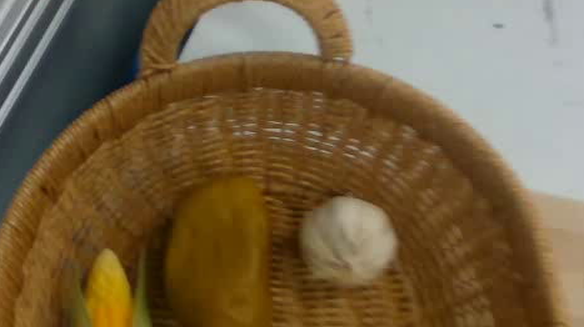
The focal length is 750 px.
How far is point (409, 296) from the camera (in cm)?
40.7
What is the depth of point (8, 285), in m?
0.361
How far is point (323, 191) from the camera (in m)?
0.425
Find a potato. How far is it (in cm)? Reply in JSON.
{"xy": [219, 261], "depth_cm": 37.1}
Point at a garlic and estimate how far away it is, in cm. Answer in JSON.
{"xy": [348, 240], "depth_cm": 37.7}
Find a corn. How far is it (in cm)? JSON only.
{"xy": [110, 325], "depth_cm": 37.5}
